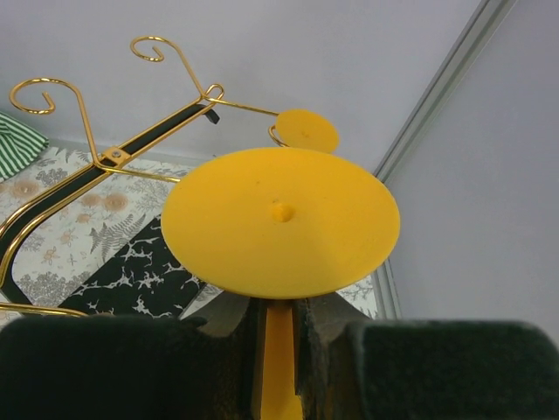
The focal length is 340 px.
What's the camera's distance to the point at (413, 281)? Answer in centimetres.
Around 62 cm.
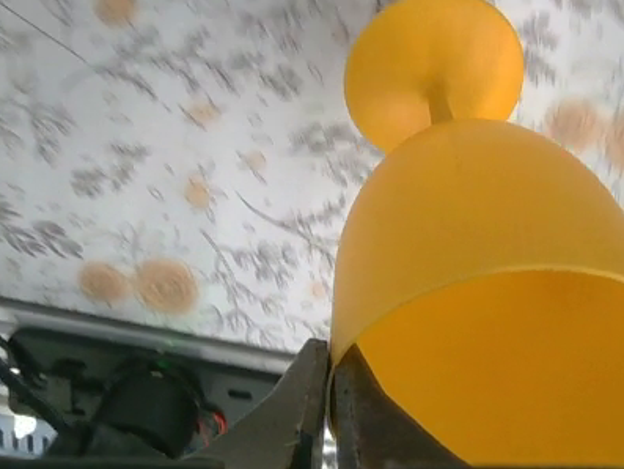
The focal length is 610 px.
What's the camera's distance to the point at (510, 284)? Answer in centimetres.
Around 19 cm.
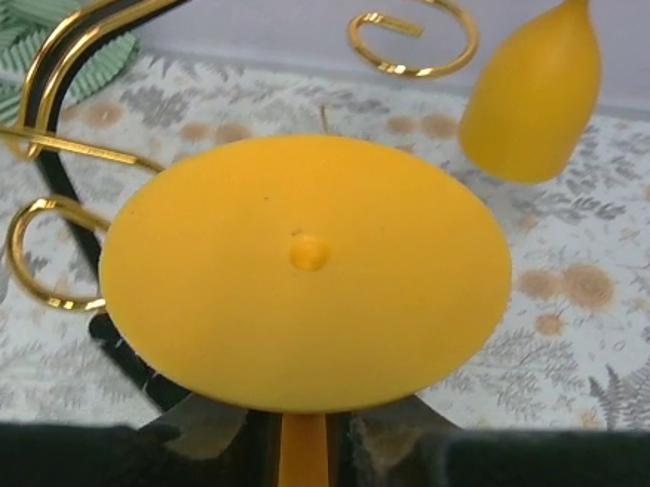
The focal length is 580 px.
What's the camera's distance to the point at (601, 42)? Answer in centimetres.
Around 60 cm.
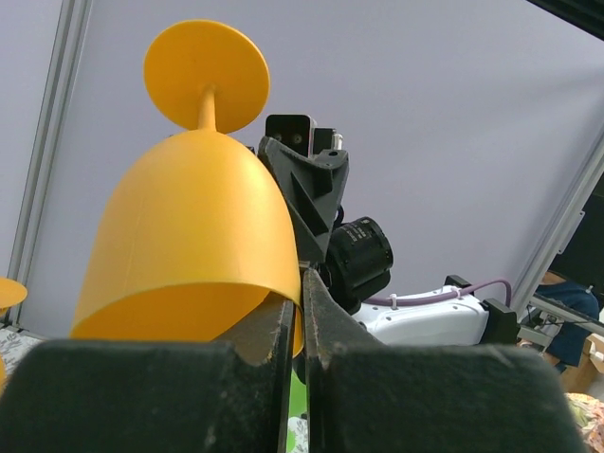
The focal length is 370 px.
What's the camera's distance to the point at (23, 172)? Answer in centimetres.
Around 69 cm.
